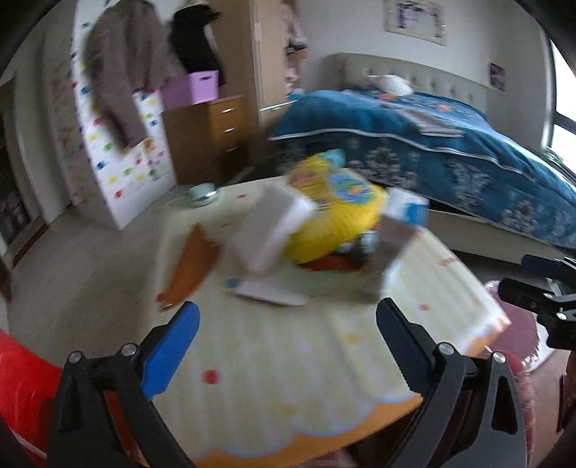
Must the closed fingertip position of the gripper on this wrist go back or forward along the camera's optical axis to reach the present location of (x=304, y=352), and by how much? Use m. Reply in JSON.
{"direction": "forward", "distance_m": 0.057}

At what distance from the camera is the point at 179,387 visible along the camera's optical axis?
15.8 cm

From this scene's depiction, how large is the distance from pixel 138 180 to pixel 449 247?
1715 mm

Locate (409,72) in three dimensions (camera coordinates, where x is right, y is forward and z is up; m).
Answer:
(1.281, 1.547, 1.800)

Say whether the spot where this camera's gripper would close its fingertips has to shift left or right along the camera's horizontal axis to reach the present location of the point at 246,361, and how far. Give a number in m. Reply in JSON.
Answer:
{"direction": "left", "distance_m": 0.038}

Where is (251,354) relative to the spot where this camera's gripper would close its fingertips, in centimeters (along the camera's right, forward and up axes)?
(-3.4, 5.7, -6.9)

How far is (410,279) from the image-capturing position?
0.246m

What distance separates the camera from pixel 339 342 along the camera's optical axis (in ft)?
0.634

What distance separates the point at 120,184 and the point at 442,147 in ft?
5.147

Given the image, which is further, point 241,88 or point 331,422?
point 241,88

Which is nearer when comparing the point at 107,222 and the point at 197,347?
the point at 197,347

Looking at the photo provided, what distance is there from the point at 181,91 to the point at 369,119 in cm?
124.5

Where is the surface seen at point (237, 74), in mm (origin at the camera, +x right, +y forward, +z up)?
(-358, 1216, 1197)

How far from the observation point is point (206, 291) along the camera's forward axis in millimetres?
248

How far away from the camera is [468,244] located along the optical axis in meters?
0.642

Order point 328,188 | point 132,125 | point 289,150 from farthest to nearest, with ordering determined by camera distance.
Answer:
point 132,125
point 289,150
point 328,188

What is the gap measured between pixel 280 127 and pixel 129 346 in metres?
0.600

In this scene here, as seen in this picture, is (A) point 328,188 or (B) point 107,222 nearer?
(A) point 328,188

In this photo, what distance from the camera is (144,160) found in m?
1.170

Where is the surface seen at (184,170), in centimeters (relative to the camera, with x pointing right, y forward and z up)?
(-74.9, 143.9, 52.8)

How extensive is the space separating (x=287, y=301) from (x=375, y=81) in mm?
2200

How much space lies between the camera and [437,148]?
0.464m

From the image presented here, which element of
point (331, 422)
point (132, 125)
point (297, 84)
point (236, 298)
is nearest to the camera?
point (331, 422)

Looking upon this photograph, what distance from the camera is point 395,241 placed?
0.556ft

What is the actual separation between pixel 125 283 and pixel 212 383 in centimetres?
93.2

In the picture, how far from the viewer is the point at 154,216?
3.987ft

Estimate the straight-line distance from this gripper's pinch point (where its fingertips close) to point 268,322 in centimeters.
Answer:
9.8
